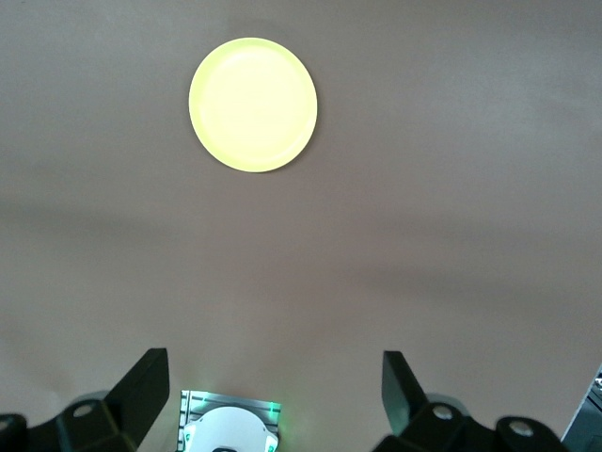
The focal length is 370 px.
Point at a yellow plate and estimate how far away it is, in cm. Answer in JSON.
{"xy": [253, 104], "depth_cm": 53.6}
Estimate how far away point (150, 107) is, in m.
0.543
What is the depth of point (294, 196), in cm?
58.3
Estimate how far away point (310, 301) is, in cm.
64.0
